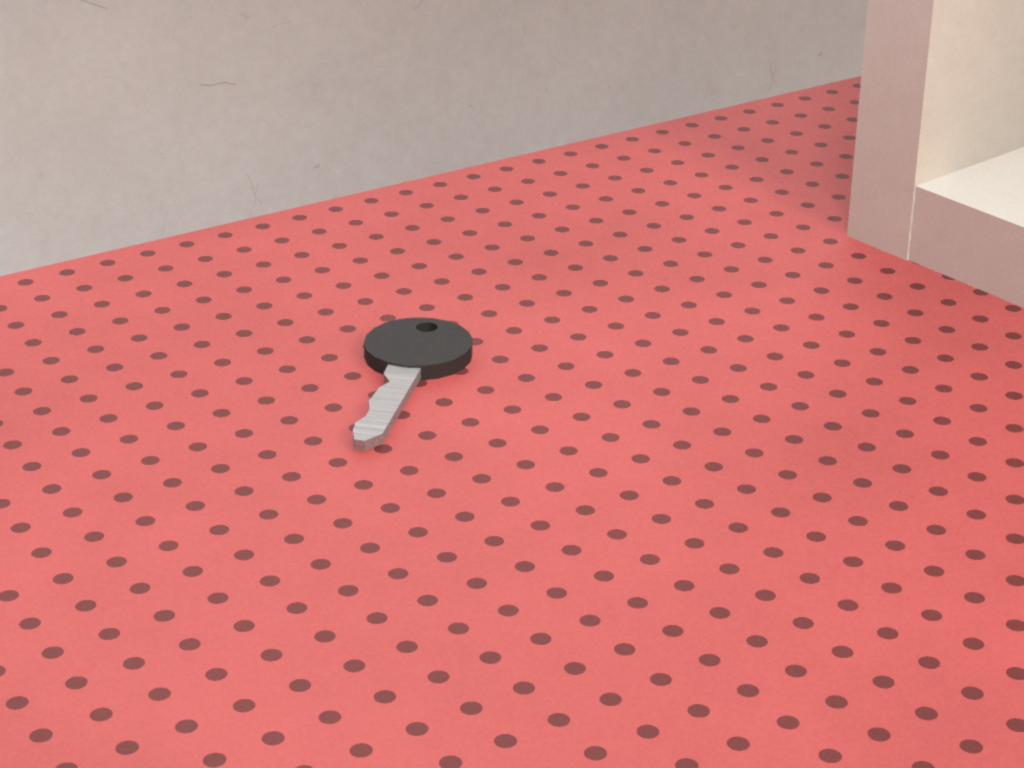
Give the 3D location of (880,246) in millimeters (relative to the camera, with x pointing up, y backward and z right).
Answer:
(28, -413, 74)

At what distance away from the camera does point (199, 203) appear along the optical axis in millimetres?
656

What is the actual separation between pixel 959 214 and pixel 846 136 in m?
0.079

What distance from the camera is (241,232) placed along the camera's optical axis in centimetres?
41.9

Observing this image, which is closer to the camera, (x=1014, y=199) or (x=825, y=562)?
(x=825, y=562)

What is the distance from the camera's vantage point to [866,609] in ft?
0.983

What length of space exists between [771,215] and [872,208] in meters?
0.025

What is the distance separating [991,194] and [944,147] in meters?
0.014

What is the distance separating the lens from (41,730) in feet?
0.895

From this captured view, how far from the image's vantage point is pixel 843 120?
47.9cm

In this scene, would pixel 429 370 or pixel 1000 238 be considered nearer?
pixel 429 370

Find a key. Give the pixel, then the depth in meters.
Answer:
[407,365], 0.361 meters

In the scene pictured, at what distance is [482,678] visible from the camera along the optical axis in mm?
284

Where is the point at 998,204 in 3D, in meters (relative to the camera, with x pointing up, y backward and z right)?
(0.034, -0.394, 0.093)

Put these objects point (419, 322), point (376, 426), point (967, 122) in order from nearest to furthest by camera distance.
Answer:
point (376, 426)
point (419, 322)
point (967, 122)

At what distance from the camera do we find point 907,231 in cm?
40.7

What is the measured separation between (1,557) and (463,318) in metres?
0.107

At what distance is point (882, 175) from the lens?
40.7 centimetres
